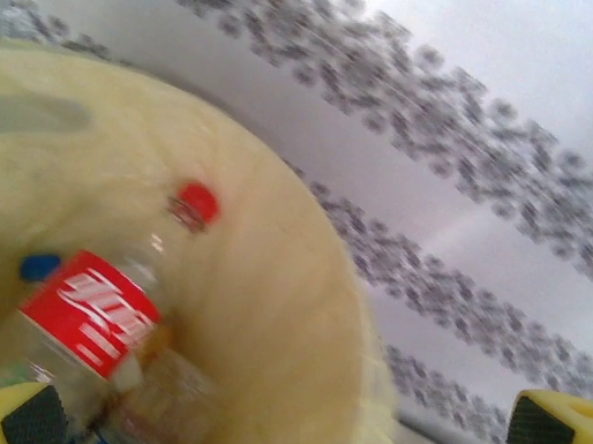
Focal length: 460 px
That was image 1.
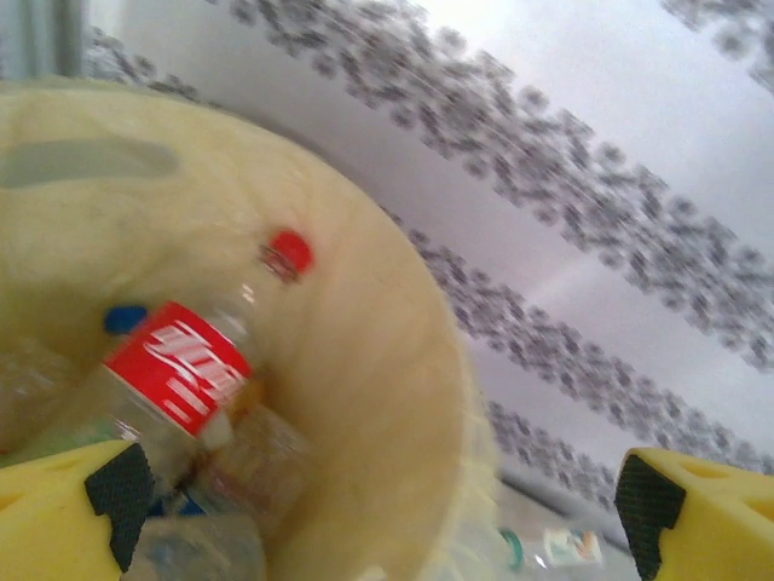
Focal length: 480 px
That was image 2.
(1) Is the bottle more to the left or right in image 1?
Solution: left
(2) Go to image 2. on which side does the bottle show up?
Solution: left
